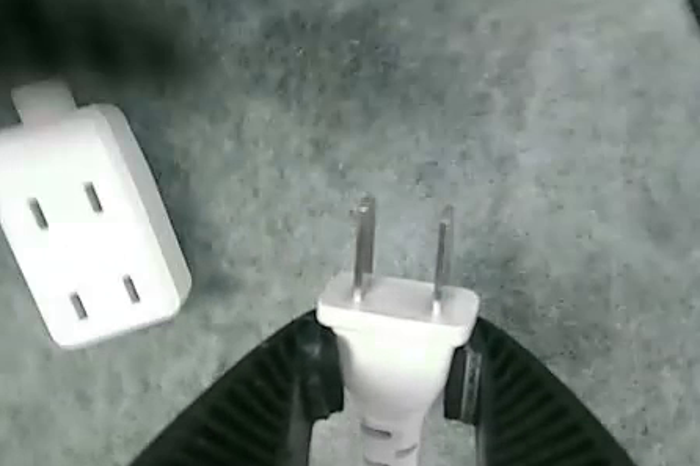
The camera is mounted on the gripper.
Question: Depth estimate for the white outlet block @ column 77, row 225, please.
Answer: 16.7 cm

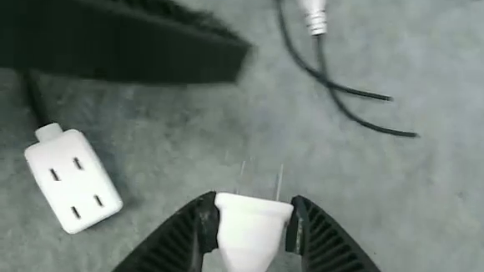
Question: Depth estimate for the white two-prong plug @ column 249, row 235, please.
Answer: 11.9 cm

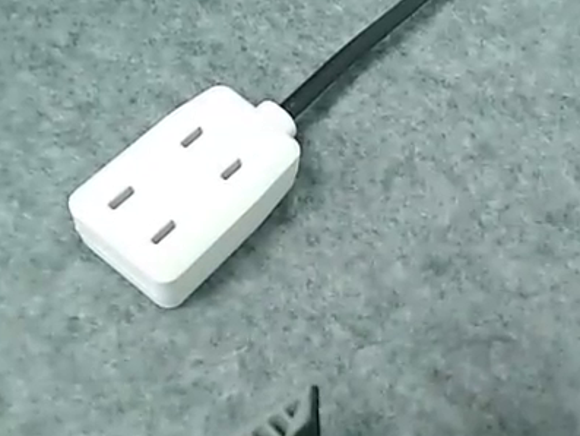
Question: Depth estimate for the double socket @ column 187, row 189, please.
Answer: 13.0 cm

